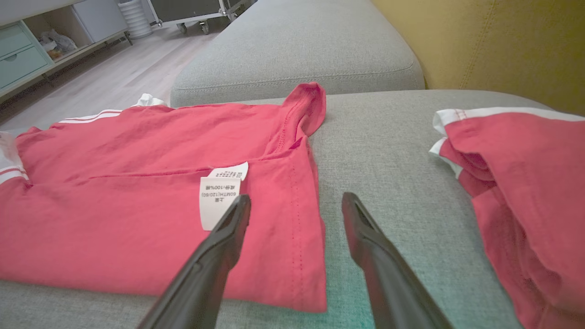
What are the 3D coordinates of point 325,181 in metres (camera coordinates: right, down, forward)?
(0.025, -0.001, 0.173)

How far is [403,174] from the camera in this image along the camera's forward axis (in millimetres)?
171

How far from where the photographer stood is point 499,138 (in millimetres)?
136

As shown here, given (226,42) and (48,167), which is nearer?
(48,167)

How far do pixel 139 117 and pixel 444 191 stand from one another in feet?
1.037

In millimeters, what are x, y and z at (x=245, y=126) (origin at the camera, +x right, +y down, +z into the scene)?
(-50, -59, 237)

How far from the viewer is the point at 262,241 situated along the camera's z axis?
0.127m

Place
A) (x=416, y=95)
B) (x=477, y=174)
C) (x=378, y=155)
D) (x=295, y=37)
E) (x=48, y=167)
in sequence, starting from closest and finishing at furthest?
(x=477, y=174), (x=378, y=155), (x=48, y=167), (x=416, y=95), (x=295, y=37)

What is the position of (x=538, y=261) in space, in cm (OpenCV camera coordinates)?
(11.6, 3.7, 10.0)

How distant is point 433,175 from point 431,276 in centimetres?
8.0

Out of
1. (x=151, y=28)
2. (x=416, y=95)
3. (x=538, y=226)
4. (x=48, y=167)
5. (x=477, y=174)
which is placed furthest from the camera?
(x=151, y=28)

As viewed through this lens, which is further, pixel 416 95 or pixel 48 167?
pixel 416 95

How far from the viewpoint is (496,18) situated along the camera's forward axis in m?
0.300

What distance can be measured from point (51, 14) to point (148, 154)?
288.7 centimetres

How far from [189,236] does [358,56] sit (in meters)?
0.440

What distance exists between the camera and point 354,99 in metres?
0.284

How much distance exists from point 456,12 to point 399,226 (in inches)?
16.54

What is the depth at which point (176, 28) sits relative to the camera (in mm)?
2611

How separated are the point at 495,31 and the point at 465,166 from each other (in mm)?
315

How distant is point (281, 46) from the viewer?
1.579 feet

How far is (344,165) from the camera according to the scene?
0.184m

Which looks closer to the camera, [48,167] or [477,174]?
[477,174]

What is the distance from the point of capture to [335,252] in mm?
134
